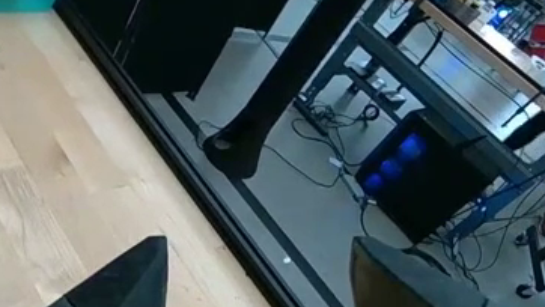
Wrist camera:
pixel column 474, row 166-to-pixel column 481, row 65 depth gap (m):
0.39
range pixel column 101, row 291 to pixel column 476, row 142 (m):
2.37
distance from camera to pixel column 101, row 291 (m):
0.07
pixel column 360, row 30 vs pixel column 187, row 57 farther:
pixel column 360, row 30
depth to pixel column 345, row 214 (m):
2.30
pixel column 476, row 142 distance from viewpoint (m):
2.26
